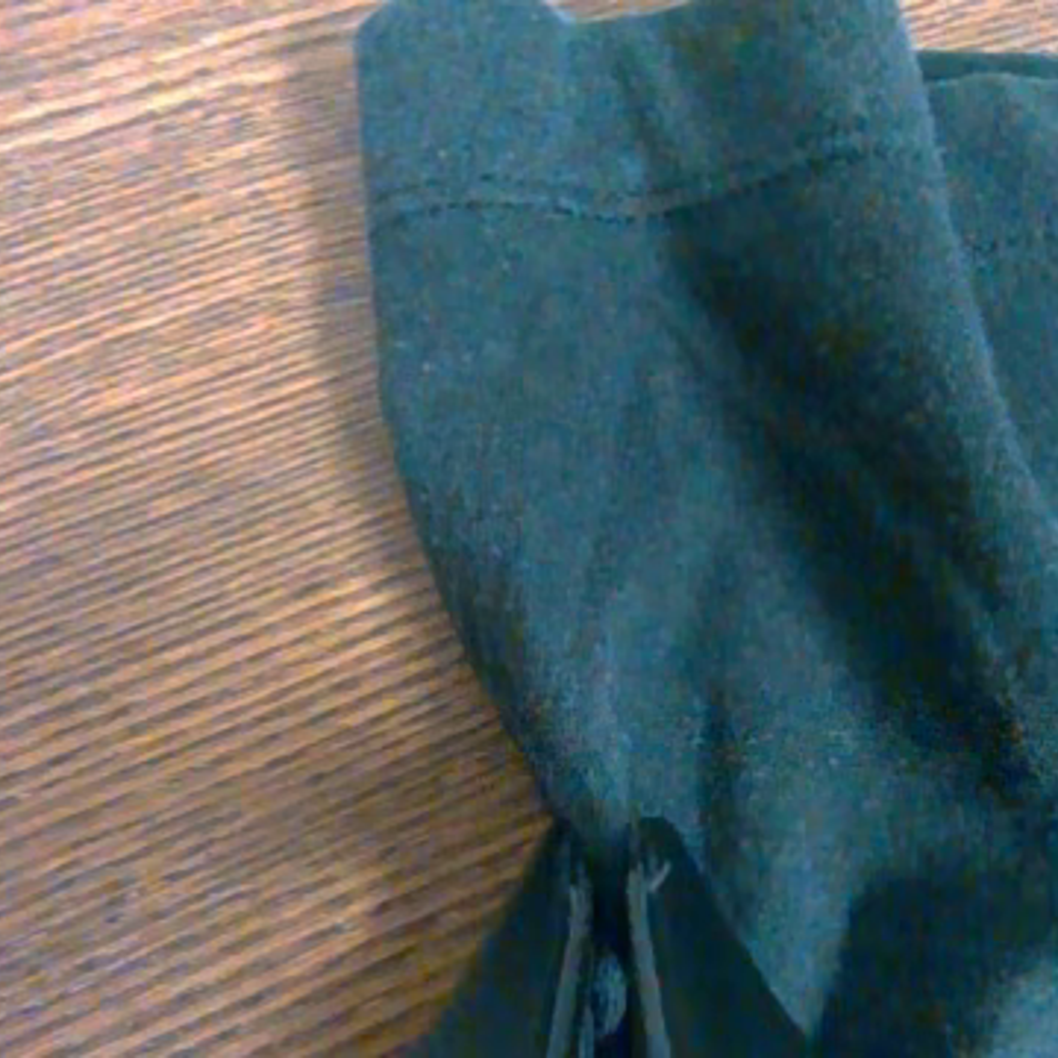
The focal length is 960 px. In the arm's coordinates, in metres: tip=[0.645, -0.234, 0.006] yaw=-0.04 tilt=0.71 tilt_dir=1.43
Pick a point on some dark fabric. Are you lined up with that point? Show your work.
Dark fabric: at (974, 383)
Going straight down, the gripper lands at: (605, 862)
Error right in the image ≈ 0.041 m
Error up in the image ≈ 0.054 m
Image right, in the arm's axes = (cos(yaw), sin(yaw)) = (cos(-0.04), sin(-0.04)) = (0.999, -0.040)
Image up, in the arm's axes = (-sin(yaw), cos(yaw)) = (0.040, 0.999)
Move = error right × image right + error up × image up = 0.041 × (0.999, -0.040) + 0.054 × (0.040, 0.999) = (0.043, 0.052) m
Target = tip + move = (0.645, -0.234) + (0.043, 0.052) = (0.688, -0.182) m
Length of the move = √(0.043² + 0.052²) = 0.067 m
Lined up (within 0.02 m)? 0.067 ≥ 0.02, so no
